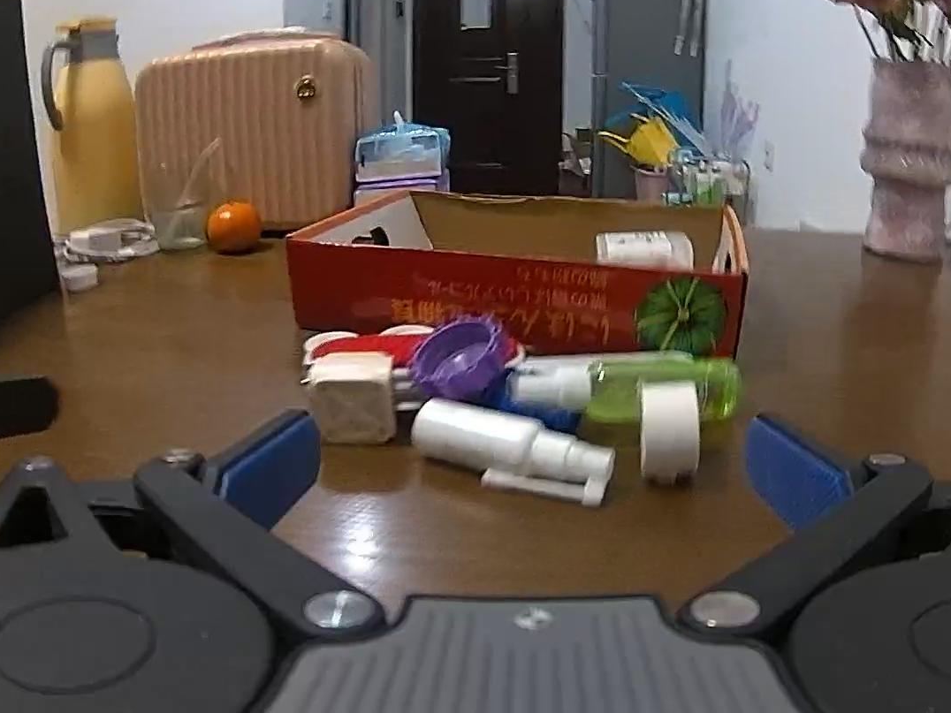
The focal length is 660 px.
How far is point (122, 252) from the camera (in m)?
0.66
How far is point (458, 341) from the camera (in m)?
0.36
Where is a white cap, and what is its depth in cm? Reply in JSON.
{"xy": [669, 431], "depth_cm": 28.5}
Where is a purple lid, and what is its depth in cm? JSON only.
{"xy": [460, 354], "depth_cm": 34.7}
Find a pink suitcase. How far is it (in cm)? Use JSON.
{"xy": [259, 138], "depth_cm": 72.6}
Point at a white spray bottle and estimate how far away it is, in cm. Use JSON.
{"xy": [506, 444], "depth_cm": 29.5}
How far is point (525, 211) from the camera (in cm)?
65.7
